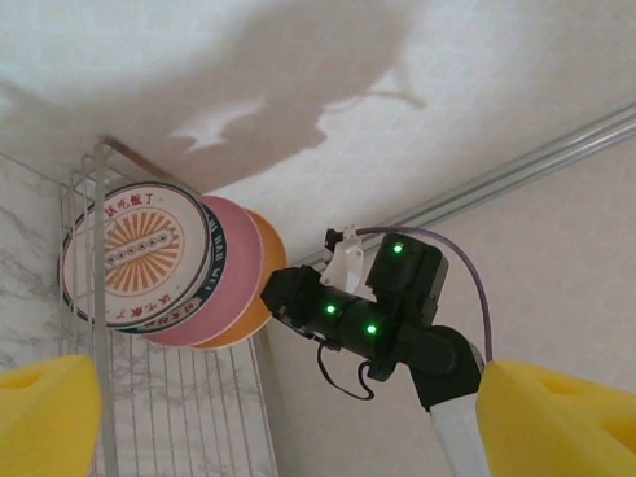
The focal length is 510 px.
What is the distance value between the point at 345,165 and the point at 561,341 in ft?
1.334

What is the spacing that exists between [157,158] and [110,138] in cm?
6.8

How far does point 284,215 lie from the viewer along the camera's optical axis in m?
0.830

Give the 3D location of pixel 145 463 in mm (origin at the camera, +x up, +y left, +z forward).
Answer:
(-258, 198, 573)

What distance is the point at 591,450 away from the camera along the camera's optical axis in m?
0.065

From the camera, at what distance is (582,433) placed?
0.068 meters

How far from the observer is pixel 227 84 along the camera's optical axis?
55.9 cm

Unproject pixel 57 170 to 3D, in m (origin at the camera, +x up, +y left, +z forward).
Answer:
(0.085, 0.326, 0.611)

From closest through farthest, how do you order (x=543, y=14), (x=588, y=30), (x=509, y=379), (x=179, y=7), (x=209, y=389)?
(x=509, y=379), (x=179, y=7), (x=543, y=14), (x=588, y=30), (x=209, y=389)

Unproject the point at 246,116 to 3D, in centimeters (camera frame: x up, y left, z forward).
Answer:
(14.9, 8.7, 61.0)

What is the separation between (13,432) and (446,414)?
42.3cm

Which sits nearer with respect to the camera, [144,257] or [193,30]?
[193,30]

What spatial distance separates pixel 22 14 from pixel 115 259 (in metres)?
0.263

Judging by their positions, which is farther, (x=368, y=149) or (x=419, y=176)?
(x=419, y=176)

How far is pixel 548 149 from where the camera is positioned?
0.841 metres

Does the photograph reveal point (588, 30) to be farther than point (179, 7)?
Yes

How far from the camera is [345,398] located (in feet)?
2.864

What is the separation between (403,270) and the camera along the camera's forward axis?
0.502 m

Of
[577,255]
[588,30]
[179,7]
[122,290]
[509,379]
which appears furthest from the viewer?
[577,255]

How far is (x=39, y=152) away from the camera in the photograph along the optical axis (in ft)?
1.888

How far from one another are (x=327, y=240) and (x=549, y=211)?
17.19 inches

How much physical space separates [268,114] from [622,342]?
0.576m

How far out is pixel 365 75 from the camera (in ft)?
1.966
